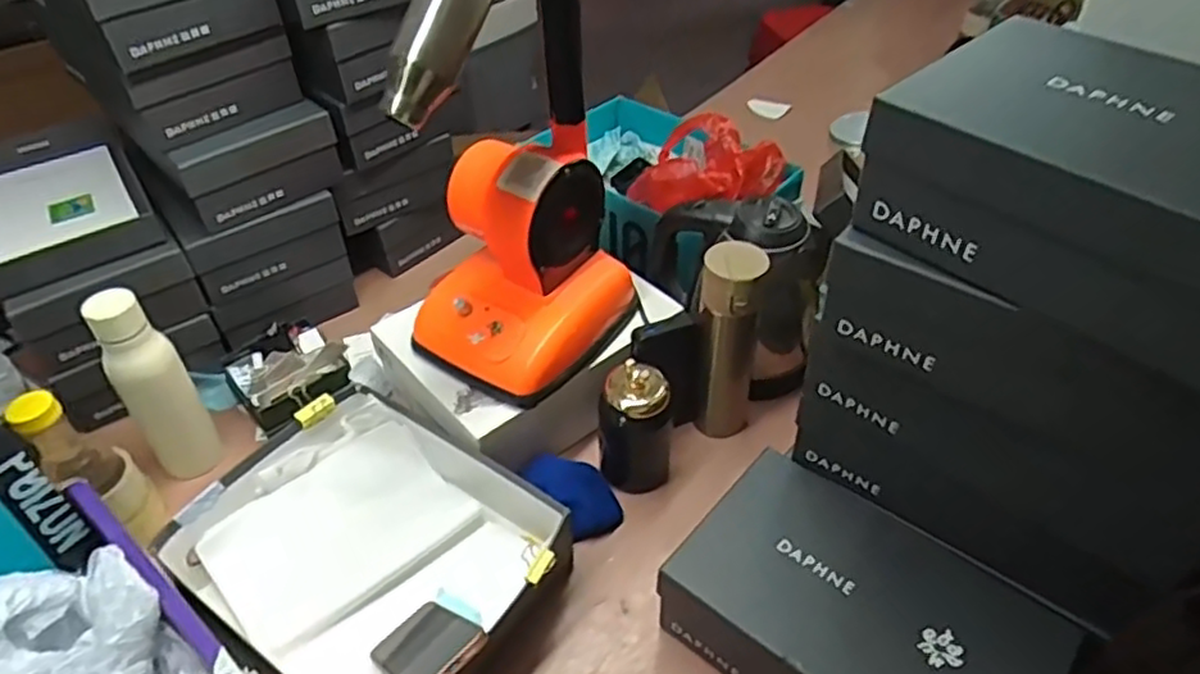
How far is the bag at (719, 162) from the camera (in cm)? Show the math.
Edge pixels: (627, 189), (786, 163)
True span parallel to the image plane ≈ 21.0 cm
Span in the image = √((786 − 627)² + (189 − 163)²) = 161 px
Focal length ≈ 760 px
Distance from the camera = focal length × true span ÷ span in the image = 760 × 21.0 ÷ 161 = 99.1 cm
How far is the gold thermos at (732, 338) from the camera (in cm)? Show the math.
Edge pixels: (739, 240), (712, 438)
True span parallel to the image plane ≈ 21.7 cm
Span in the image = √((739 − 712)² + (438 − 240)²) = 200 px
Distance from the camera = focal length × true span ÷ span in the image = 760 × 21.7 ÷ 200 = 82.5 cm
